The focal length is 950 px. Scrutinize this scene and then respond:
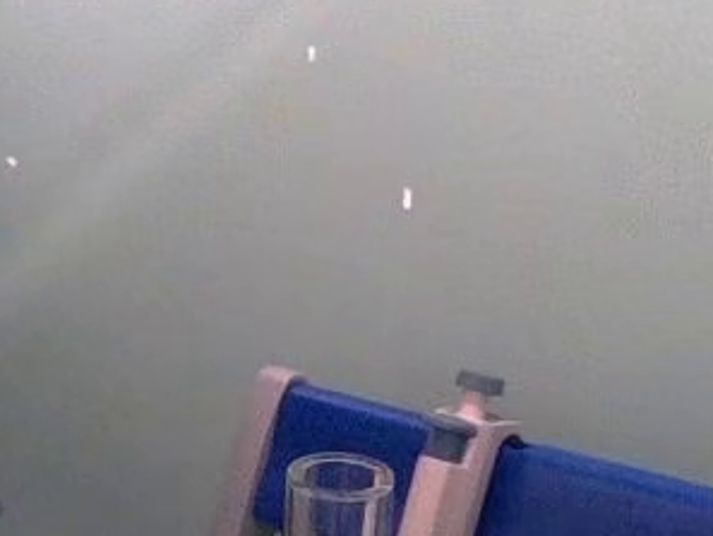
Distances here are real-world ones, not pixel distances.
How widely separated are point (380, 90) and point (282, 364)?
0.596 feet

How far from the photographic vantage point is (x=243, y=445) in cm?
45.0

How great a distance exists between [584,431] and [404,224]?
0.15m

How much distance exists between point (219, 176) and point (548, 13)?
0.25m

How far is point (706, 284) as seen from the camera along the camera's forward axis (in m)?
0.43

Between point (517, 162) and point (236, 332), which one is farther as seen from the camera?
point (236, 332)

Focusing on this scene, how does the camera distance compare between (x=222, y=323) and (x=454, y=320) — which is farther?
(x=222, y=323)

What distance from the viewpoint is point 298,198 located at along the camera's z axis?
1.951 ft

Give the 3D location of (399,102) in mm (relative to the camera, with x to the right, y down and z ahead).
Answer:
(23, -92, 544)

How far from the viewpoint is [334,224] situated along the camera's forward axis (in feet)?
1.89

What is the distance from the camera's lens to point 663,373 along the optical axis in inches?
17.52

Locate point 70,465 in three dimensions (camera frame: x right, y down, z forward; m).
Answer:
(-0.239, 0.165, 0.767)

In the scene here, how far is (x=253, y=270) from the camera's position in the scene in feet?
2.05

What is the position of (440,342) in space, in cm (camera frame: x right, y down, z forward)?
(4.6, 4.2, 52.7)

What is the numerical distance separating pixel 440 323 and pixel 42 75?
0.44 metres

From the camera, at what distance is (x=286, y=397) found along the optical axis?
1.479 feet

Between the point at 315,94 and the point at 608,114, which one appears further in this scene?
the point at 315,94

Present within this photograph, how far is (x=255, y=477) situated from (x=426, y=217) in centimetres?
17.8

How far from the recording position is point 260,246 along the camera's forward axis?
0.62 meters

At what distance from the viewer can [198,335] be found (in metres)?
0.66

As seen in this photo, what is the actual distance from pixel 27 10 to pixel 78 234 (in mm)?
198
